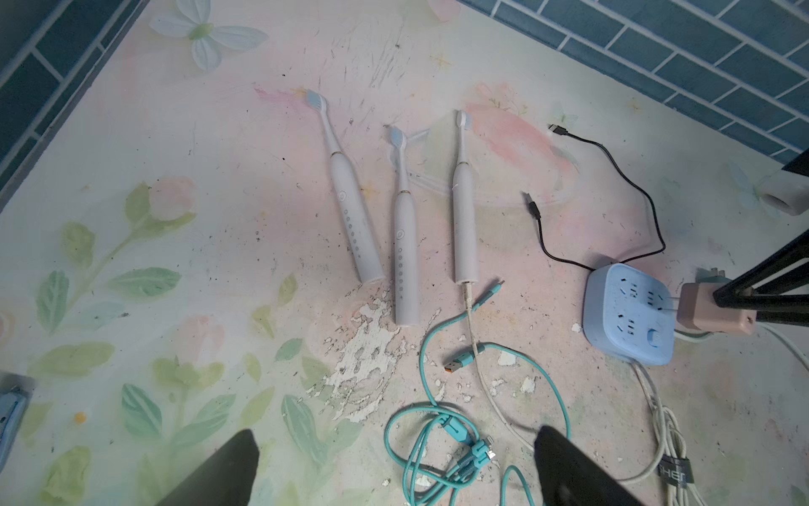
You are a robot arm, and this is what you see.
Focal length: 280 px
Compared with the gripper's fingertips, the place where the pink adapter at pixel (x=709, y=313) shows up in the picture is higher.
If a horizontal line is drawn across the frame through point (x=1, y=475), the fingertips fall above it.
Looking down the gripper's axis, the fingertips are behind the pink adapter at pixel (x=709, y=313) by 15.1 cm.
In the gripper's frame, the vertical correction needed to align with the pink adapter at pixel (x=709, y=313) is 6.0 cm down.
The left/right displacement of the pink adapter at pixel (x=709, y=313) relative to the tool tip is 28.7 cm right.
